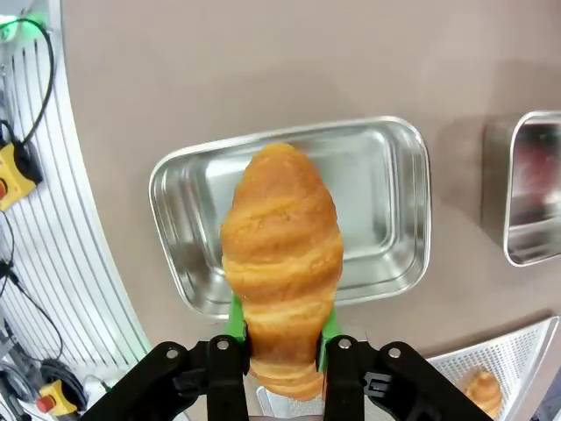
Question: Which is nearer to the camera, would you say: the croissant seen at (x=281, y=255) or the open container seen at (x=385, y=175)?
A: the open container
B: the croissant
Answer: B

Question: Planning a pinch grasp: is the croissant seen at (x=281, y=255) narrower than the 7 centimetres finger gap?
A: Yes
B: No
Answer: A

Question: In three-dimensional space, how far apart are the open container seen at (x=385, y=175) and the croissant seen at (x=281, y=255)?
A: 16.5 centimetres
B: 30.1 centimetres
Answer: A

